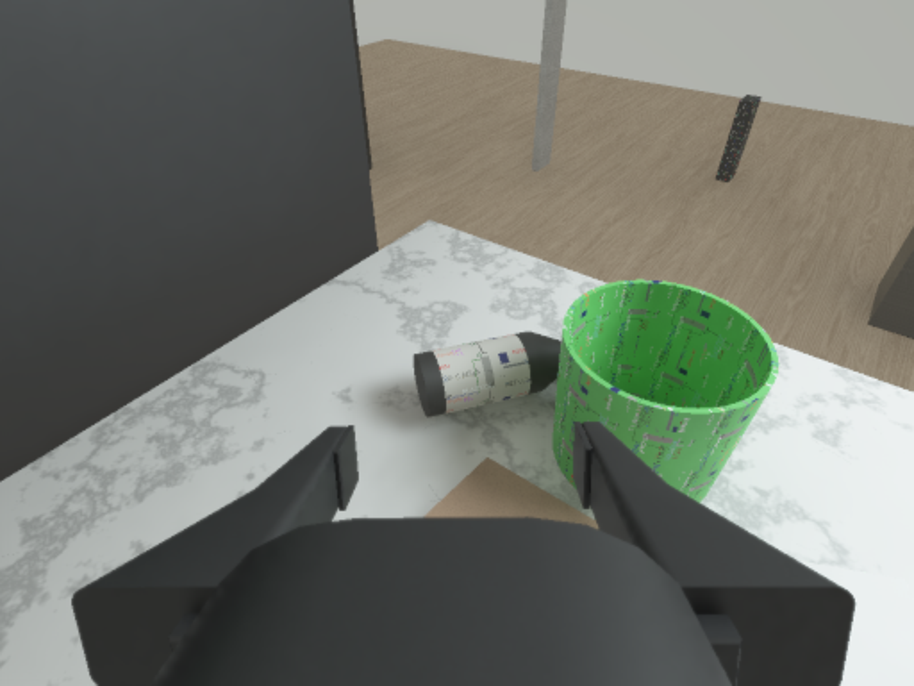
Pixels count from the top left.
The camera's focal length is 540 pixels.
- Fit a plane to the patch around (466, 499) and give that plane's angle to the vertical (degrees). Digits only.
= 80
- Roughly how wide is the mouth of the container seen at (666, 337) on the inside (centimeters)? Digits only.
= 13.2
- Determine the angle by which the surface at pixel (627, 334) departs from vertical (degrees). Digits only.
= 2
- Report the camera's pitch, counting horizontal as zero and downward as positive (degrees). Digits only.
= 40
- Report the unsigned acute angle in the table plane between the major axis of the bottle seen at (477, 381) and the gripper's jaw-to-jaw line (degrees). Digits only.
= 18
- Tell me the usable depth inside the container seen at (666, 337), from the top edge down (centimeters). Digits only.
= 11.5
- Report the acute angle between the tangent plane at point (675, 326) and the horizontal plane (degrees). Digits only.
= 88
